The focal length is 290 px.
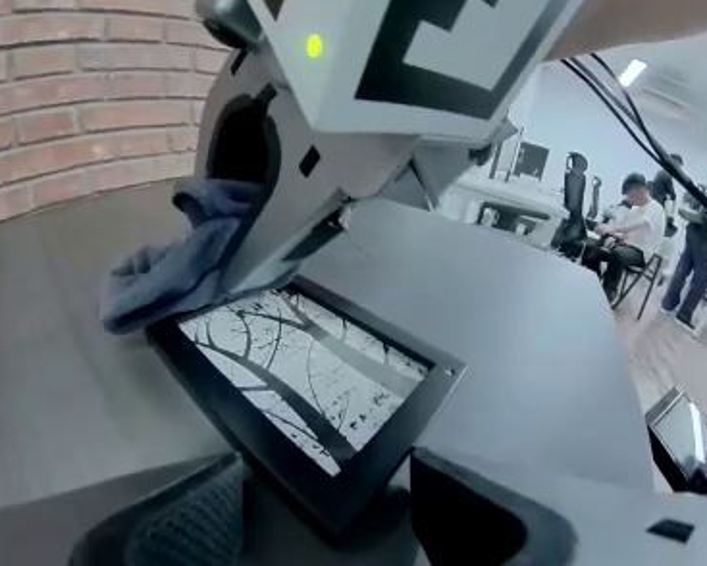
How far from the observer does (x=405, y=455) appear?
0.347 feet

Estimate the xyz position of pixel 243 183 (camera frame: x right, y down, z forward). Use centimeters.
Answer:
(-5.6, -5.3, 14.3)

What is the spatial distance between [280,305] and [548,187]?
3.929 meters

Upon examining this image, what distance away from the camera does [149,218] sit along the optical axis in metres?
0.337

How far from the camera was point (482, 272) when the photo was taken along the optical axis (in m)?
0.314

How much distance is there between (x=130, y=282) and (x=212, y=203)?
0.193 ft

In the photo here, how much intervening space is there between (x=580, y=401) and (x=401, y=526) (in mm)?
149

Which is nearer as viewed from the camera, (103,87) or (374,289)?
(374,289)

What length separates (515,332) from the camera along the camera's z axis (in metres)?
0.215

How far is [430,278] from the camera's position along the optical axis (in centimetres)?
27.5

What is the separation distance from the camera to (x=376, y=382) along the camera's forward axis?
0.458 feet

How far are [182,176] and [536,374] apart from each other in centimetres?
72.4

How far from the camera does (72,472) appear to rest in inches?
2.72

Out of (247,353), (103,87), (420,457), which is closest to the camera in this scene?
(420,457)

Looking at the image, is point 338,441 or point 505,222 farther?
point 505,222

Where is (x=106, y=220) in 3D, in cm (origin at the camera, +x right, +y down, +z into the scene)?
(-33.7, -9.6, 32.0)

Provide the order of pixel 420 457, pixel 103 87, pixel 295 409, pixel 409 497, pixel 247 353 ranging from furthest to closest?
pixel 103 87 > pixel 247 353 > pixel 295 409 > pixel 409 497 > pixel 420 457

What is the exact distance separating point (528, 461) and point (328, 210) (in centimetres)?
14.9

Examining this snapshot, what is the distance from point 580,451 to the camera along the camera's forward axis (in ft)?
0.398

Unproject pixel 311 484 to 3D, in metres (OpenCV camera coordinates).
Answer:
(-0.014, 0.071, 0.088)

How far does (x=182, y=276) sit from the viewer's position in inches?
5.19

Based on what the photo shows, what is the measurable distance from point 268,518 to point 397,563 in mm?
47

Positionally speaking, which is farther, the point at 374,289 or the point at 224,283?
the point at 374,289
